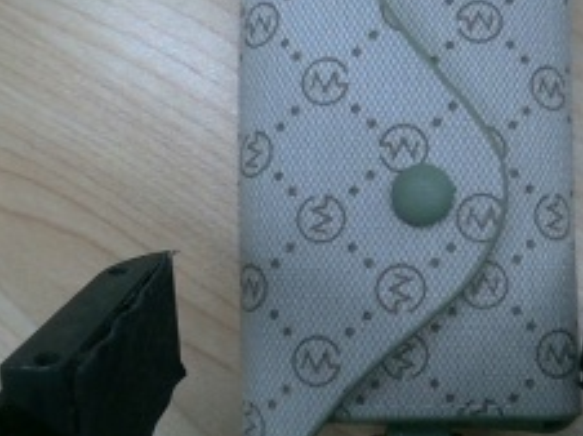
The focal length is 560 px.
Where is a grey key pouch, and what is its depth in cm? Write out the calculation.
Location: (408, 181)
Opposite edges: (241, 196), (571, 190)
Size in pixels = √((571 − 241)² + (196 − 190)²) = 330 px
True size ≈ 5.9 cm
Distance = focal length × true size / size in pixels = 560 × 5.9 / 330 = 10.0 cm
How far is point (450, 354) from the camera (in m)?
0.098
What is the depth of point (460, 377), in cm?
9.8
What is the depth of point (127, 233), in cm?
12.4
